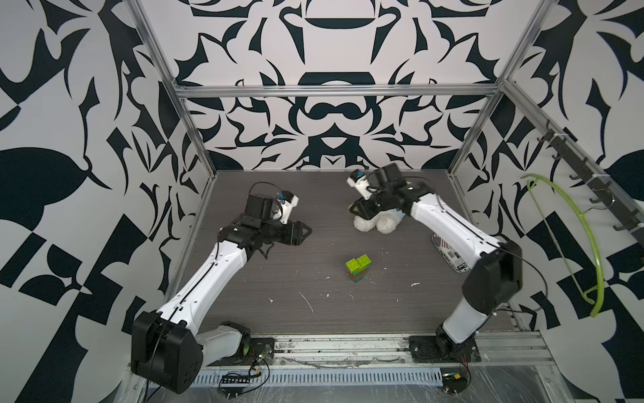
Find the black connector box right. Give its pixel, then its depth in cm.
(453, 384), 72.8 cm
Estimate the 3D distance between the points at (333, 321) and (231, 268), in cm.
44.6
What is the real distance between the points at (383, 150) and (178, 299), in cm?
100.4
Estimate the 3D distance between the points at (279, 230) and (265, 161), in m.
0.63
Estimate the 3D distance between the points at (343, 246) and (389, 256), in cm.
17.4
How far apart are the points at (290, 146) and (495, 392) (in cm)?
108.9
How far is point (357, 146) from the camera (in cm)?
117.4
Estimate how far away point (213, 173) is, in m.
1.25
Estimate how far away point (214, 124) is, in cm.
107.1
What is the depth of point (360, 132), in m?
1.12
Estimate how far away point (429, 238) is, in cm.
99.5
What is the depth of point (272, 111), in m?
1.03
